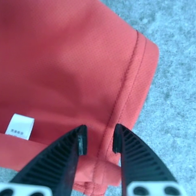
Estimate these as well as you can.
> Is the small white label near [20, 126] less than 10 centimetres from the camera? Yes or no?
no
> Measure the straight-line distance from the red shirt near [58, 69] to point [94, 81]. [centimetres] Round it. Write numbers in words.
three centimetres
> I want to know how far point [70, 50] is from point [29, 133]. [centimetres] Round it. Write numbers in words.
six centimetres
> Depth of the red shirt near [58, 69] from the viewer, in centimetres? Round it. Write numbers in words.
thirteen centimetres
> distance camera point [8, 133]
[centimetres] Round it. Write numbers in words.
thirteen centimetres
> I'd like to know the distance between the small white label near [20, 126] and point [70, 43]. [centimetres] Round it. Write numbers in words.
seven centimetres
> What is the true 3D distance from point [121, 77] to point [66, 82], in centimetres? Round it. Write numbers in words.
four centimetres
